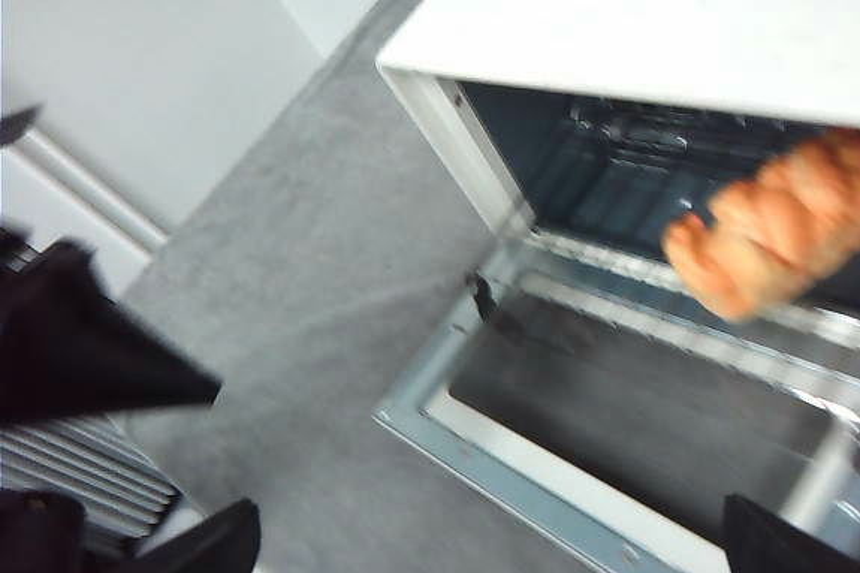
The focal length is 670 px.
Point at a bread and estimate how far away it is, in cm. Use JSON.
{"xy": [818, 201], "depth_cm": 29.6}
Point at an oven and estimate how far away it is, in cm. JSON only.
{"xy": [576, 388], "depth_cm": 45.1}
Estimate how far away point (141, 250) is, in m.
1.470
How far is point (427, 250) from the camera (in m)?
0.589
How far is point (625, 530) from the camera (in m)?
0.345
